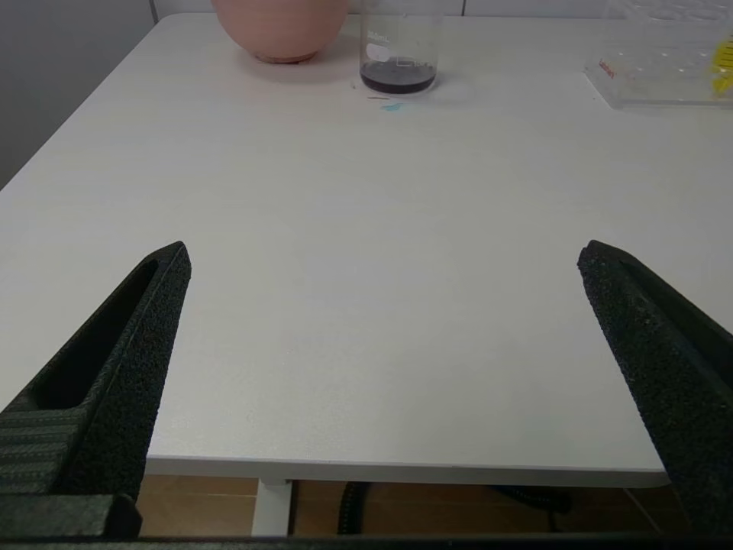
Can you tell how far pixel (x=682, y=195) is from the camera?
roughly 35.9 centimeters
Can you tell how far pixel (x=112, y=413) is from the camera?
roughly 7.7 centimeters
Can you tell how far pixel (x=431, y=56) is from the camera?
roughly 45.4 centimeters
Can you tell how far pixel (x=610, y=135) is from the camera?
roughly 41.6 centimeters
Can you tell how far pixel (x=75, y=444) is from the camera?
roughly 6.7 centimeters
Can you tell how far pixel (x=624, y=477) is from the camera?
roughly 22.0 centimeters
